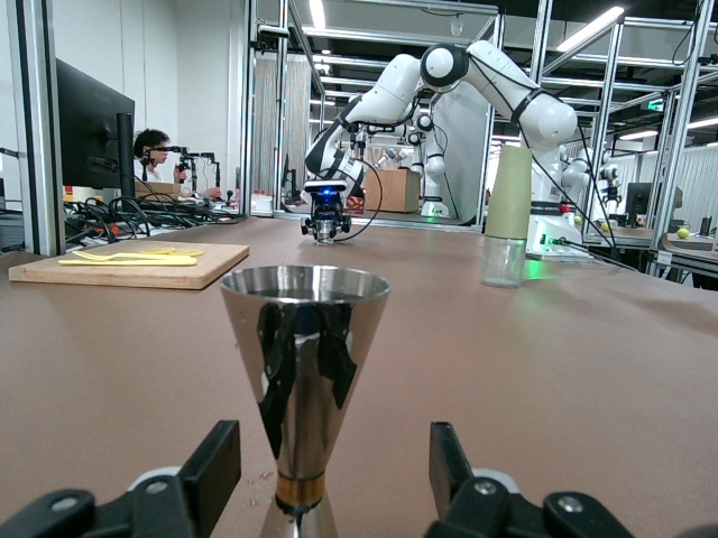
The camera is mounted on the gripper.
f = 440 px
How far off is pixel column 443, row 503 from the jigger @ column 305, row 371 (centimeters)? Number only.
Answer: 5.9
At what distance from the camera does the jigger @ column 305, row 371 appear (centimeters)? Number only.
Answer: 10.9
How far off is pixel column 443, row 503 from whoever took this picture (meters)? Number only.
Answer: 0.125
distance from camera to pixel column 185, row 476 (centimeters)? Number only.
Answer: 11.7
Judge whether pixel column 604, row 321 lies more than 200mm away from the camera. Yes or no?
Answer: Yes.
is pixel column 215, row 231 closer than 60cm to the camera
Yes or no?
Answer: No.
